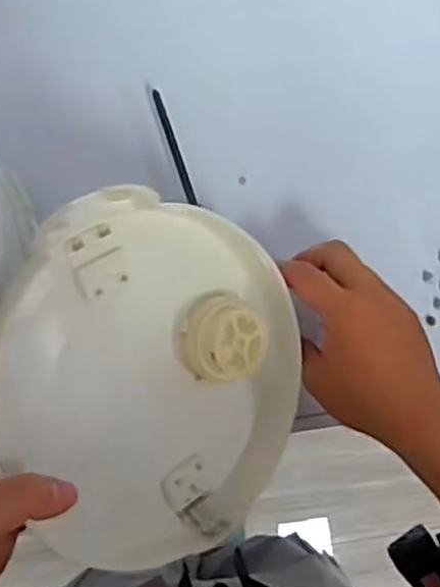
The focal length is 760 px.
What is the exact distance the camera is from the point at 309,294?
18.69 inches

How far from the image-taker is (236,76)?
0.572m

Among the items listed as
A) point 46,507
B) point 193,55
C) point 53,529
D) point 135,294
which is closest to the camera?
point 46,507

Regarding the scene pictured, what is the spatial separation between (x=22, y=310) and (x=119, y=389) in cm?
7.6

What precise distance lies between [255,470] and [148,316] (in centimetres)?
12.4

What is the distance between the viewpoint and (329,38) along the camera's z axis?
0.579 m

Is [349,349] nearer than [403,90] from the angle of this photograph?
Yes

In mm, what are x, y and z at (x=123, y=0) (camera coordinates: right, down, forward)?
(-71, -216, 572)

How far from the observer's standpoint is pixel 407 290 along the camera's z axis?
1.858 feet

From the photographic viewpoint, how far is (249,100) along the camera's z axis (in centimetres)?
57.3

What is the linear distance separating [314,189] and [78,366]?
0.772 ft

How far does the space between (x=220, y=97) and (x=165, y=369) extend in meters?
0.221

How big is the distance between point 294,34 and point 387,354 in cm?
25.9

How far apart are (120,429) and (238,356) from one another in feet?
0.271

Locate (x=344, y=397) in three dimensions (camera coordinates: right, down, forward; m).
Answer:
(0.078, 0.065, 0.469)

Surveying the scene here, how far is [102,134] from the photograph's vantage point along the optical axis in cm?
57.4

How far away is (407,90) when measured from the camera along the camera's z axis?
1.922 ft

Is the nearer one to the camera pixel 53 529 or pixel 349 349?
pixel 53 529

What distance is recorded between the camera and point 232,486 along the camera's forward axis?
1.598ft

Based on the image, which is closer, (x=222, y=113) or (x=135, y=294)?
(x=135, y=294)

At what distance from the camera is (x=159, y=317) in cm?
46.6

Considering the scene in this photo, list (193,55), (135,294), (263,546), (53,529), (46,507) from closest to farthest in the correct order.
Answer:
(46,507) < (53,529) < (135,294) < (193,55) < (263,546)

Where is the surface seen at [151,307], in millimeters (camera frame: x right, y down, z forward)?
(-42, 8, 463)
